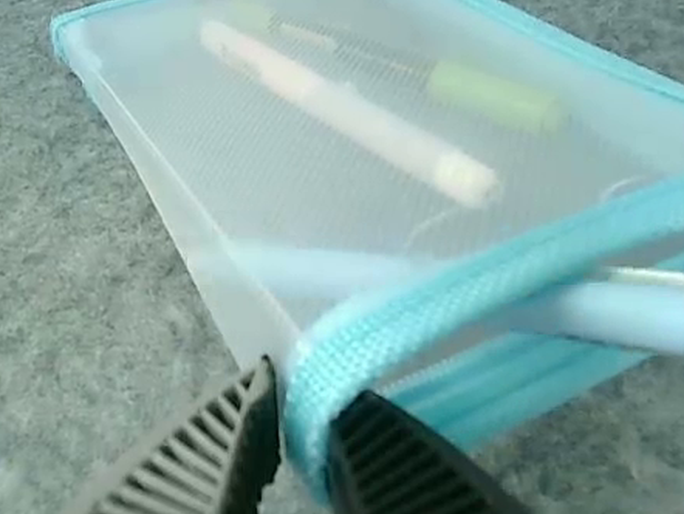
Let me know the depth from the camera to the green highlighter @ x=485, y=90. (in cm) 21.8
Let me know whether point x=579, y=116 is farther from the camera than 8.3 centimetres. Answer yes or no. Yes.
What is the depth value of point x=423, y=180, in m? 0.199
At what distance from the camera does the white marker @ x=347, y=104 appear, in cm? 21.9
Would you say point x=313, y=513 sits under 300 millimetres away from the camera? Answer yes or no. Yes.
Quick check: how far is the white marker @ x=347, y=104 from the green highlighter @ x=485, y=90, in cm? 4.3
